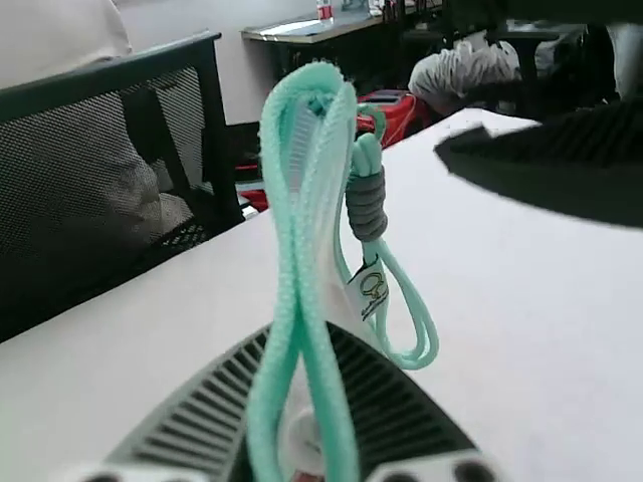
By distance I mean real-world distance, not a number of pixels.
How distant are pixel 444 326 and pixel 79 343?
356 mm

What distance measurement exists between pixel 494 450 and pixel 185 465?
10.30 inches

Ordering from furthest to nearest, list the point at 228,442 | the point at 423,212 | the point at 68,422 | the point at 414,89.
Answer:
the point at 414,89 > the point at 423,212 > the point at 68,422 > the point at 228,442

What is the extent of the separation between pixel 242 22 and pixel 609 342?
257.2 cm

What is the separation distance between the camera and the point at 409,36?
7.378 feet

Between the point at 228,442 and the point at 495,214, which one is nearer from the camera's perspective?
the point at 228,442

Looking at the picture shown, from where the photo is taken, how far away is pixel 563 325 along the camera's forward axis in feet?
1.19

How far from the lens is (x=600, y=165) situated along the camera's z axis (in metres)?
0.10

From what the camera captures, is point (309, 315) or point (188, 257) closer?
point (309, 315)

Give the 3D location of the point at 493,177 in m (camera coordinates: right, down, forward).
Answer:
(0.044, -0.016, 0.116)

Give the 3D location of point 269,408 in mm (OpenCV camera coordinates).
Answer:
(-11, 35, 95)

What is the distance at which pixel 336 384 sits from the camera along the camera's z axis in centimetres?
9.7

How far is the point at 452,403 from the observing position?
319 mm

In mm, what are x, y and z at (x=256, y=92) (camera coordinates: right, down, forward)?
(-381, -857, 2637)

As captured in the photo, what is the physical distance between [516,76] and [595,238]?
1.59m

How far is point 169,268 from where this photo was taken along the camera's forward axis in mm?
545

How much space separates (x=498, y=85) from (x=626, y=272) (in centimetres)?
167.3

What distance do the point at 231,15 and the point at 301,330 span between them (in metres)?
2.68

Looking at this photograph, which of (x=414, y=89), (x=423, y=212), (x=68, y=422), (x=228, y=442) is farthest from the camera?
(x=414, y=89)

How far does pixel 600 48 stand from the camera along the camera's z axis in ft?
5.37

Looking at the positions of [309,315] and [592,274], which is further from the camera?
[592,274]

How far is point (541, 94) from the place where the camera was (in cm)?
179.7

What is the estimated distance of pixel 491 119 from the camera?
0.74 m
